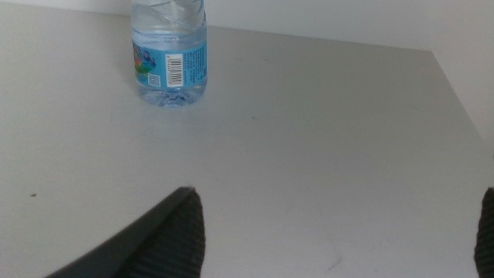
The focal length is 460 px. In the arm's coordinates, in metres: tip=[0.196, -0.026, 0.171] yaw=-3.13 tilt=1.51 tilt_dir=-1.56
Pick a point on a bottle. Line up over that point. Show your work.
Bottle: at (167, 17)
Spot straight below the gripper: below the image
Gap right in the image: about -0.139 m
Gap up in the image: about 0.301 m
Image right, in the arm's axes = (cos(yaw), sin(yaw)) = (cos(-3.13), sin(-3.13)) = (-1.000, -0.012)
Image up, in the arm's axes = (-sin(yaw), cos(yaw)) = (0.012, -1.000)
Move = gap right * image right + gap up * image up = -0.139 * (-1.000, -0.012) + 0.301 * (0.012, -1.000) = (0.143, -0.299) m
Goal = tip + move = (0.196, -0.026) + (0.143, -0.299) = (0.339, -0.325) m
Distance to move = sqrt(0.143^2 + (-0.299)^2) = 0.331 m
Lined up to begin with (within 0.02 m)? 0.331 >= 0.02, so no
